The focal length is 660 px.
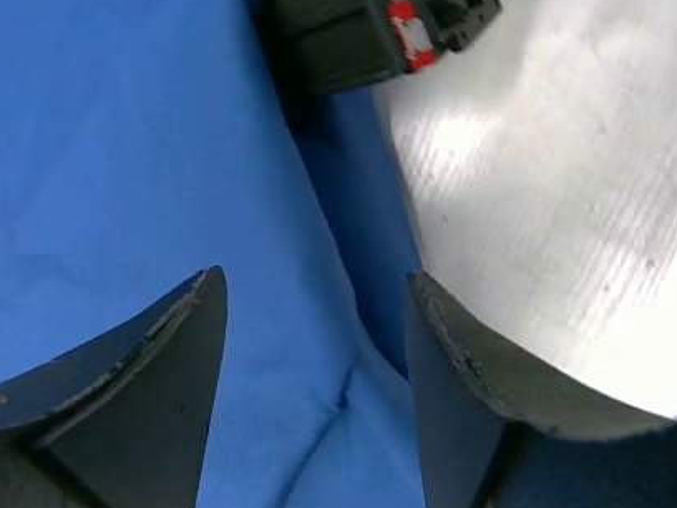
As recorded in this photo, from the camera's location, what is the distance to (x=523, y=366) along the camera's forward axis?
0.092m

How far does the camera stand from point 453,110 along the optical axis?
286 mm

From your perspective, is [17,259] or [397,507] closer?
[397,507]

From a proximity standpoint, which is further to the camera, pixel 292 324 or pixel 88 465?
pixel 292 324

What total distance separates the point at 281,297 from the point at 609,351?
148mm

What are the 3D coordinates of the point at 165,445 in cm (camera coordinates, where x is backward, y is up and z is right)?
(-10.2, -2.9, -2.7)

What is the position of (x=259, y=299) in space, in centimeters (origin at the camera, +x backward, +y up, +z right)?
(-23.6, -1.6, -2.8)

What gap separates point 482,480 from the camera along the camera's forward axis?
74mm

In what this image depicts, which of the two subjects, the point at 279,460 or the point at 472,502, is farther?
the point at 279,460

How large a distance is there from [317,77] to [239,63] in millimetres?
28

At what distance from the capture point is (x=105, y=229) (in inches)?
10.19

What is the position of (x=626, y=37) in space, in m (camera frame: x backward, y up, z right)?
(-0.262, 0.089, 0.119)

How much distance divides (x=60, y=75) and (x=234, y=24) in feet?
0.291

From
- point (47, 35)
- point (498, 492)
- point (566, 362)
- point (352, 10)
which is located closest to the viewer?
point (498, 492)

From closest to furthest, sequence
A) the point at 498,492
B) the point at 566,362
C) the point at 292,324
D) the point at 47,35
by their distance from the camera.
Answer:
the point at 498,492 < the point at 292,324 < the point at 47,35 < the point at 566,362

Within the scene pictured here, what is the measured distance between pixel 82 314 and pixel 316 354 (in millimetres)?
104

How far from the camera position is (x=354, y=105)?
265 millimetres

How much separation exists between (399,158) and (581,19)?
0.097m

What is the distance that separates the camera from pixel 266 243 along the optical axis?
231mm

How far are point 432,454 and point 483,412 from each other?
0.041 meters

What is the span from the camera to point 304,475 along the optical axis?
252 mm

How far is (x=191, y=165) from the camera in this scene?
23.6 cm

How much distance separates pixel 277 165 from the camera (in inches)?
8.87
